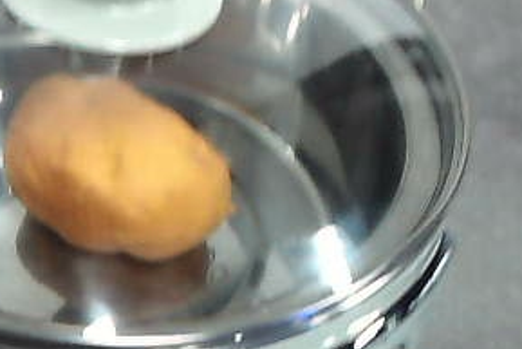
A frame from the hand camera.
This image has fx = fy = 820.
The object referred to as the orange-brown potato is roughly 9.5 cm long.
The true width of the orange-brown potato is 6.5 cm.
